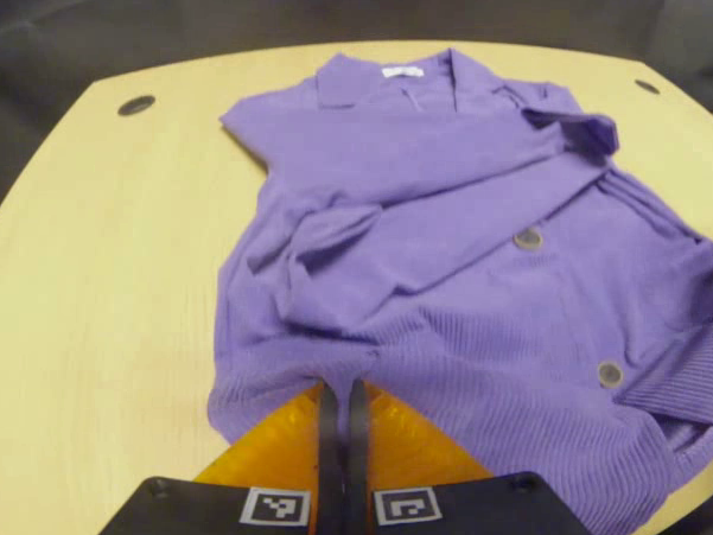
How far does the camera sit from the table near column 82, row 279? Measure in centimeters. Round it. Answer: I'd estimate 27 centimeters.
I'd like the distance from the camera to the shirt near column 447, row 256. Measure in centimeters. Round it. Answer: It's roughly 26 centimeters from the lens.
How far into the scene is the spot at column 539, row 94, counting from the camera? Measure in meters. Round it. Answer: Estimated at 0.42 meters.
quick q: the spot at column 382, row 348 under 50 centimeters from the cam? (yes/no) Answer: Yes.
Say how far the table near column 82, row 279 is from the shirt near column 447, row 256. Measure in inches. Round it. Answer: Estimated: 12 inches.
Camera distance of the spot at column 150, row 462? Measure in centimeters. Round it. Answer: It's about 19 centimeters away.
